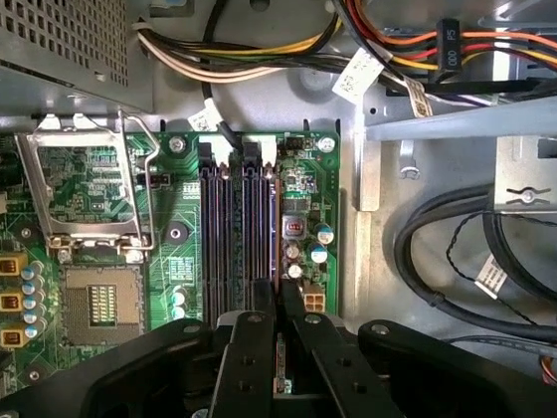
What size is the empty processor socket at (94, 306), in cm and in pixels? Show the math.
Real size ≈ 4.1 cm
Edges: (62, 306), (142, 306)
Size in pixels = 142 - 62 = 80 px
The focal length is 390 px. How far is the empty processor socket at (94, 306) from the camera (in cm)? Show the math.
Distance from the camera = focal length × real size / size in pixels = 390 × 4.1 / 80 = 20.0 cm
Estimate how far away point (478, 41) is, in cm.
16.7
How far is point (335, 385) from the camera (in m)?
0.08
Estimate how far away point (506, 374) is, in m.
0.08
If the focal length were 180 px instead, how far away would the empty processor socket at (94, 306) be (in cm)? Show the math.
Distance from the camera = focal length × real size / size in pixels = 180 × 4.1 / 80 = 9.2 cm
